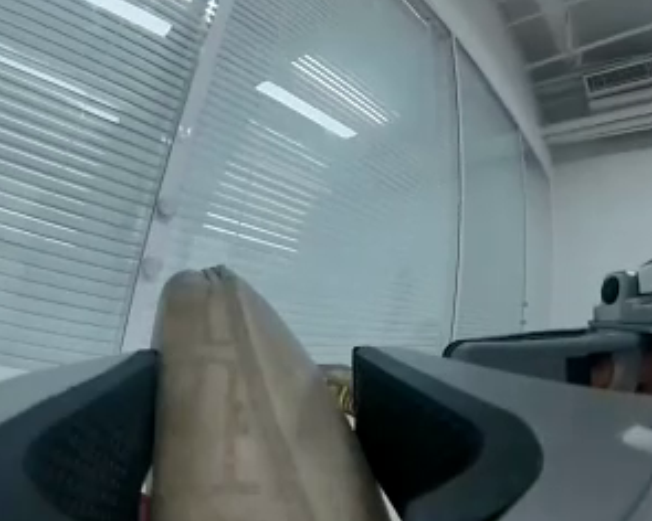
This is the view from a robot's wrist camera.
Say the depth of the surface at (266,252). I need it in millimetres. 681
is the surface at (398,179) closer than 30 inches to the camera Nope
